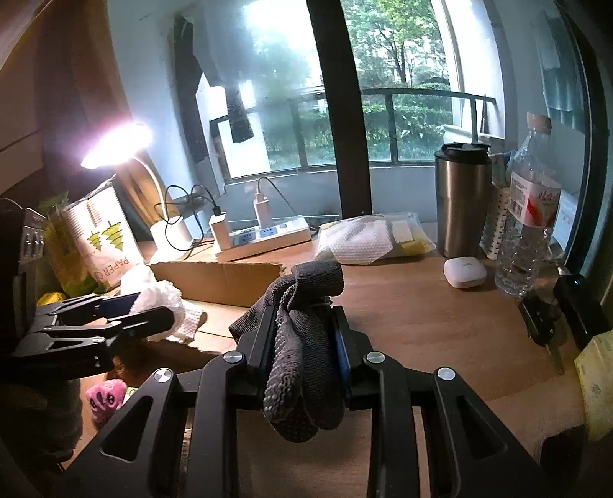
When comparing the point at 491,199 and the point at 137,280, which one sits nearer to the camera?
the point at 491,199

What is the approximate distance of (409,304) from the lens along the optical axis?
26.7 cm

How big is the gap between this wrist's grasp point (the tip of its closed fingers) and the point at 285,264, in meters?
0.270

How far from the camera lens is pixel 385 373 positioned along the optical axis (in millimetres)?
65

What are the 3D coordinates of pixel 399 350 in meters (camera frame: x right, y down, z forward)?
(0.101, 0.106, 0.218)

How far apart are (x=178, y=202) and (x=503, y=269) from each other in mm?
646

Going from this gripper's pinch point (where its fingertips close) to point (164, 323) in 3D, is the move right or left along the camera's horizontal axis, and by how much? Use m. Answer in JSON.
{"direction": "left", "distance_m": 0.105}

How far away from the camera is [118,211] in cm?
39.0

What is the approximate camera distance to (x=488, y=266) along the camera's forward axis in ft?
0.907

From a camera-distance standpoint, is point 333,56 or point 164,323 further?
point 333,56

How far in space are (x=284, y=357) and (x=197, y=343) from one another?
0.242 m

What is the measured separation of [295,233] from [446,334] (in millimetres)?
310

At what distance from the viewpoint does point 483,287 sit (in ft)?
0.818

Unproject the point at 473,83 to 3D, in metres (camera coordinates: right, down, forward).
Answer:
(1.374, -1.346, 1.154)

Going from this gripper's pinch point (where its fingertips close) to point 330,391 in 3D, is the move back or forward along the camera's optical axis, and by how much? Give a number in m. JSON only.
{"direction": "back", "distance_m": 0.050}

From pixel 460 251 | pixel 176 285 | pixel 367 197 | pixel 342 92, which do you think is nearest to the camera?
pixel 460 251

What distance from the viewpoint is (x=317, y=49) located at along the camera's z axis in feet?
1.114

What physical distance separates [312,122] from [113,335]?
596 millimetres

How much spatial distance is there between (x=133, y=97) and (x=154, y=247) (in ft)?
1.378

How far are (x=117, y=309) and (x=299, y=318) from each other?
0.590ft

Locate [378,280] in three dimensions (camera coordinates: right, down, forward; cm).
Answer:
(10.6, 4.2, 31.8)

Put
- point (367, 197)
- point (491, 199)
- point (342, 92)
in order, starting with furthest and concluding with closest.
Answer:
point (367, 197), point (342, 92), point (491, 199)

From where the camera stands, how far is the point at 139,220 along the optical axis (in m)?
0.540

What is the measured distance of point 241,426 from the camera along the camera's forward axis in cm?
17.2

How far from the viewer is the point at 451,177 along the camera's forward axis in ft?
0.864

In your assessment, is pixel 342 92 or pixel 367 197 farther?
pixel 367 197

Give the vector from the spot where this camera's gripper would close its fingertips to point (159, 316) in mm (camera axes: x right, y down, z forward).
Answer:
(-107, 12, 17)
